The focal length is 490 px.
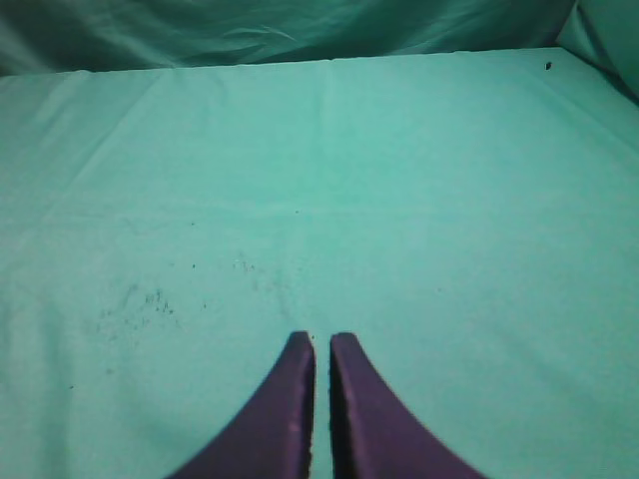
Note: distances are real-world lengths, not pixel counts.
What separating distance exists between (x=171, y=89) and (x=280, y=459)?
630 mm

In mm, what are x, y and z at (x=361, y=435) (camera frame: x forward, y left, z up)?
(74, -6, -32)

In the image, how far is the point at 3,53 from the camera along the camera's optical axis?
2.387 ft

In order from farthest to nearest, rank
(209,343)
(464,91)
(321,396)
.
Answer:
(464,91)
(209,343)
(321,396)

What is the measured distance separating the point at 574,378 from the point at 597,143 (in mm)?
270

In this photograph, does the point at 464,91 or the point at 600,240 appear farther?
the point at 464,91

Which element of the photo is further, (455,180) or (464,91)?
(464,91)

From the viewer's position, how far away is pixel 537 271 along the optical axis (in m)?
0.326

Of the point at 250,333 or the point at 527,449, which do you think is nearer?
the point at 527,449

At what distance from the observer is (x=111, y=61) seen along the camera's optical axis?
73.8cm

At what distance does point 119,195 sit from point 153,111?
7.00 inches

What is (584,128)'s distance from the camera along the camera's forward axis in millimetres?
473

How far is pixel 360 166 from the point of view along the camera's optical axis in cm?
44.9

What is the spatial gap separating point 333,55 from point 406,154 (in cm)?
30.9

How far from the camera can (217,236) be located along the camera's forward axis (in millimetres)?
383

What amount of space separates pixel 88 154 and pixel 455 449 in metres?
0.447

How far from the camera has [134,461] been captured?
0.243m

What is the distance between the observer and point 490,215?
14.87 inches

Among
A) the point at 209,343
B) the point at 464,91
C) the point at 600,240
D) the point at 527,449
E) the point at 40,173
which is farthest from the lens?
the point at 464,91

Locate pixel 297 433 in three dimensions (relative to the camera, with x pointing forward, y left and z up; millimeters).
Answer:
(73, 4, -31)

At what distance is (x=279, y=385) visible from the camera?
0.088m

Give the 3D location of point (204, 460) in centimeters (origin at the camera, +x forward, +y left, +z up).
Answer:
(6.5, 1.5, -3.1)

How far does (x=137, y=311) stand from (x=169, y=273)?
0.037 m
